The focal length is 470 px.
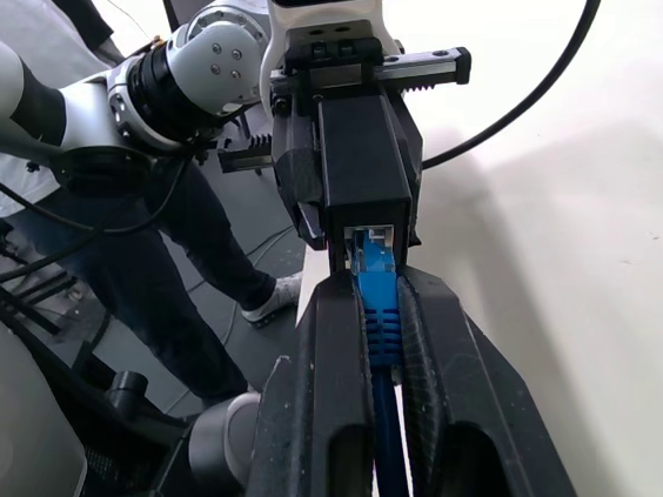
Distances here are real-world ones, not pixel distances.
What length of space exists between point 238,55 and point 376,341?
0.219 m

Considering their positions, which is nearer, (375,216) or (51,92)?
(375,216)

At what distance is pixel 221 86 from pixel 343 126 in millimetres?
174

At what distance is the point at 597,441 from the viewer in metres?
0.160

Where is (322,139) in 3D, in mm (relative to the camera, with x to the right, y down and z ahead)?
(-2, -28, 120)

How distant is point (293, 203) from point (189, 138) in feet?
0.682

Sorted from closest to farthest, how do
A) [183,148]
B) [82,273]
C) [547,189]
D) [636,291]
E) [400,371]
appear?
1. [400,371]
2. [636,291]
3. [547,189]
4. [183,148]
5. [82,273]

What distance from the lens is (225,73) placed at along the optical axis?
0.262 m

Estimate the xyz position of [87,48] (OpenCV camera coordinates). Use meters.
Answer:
(-0.448, -0.368, 0.835)

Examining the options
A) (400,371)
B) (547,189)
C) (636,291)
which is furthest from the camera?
(547,189)

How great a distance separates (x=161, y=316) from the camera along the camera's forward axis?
33.93 inches

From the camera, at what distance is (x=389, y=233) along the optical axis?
10.5 centimetres

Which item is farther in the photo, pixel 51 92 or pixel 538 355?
pixel 51 92

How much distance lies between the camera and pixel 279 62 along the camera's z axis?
168mm

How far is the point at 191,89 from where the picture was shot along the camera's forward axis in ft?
0.894

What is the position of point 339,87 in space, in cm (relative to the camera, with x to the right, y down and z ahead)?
(0.3, -5.5, 15.9)

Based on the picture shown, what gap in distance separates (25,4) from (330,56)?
0.814m

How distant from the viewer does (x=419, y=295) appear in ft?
0.260

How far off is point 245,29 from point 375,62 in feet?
0.383

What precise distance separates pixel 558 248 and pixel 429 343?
17.8cm

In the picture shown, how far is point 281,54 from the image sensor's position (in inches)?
6.52

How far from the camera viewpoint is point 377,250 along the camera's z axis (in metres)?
0.101

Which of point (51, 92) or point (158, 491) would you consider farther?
point (158, 491)
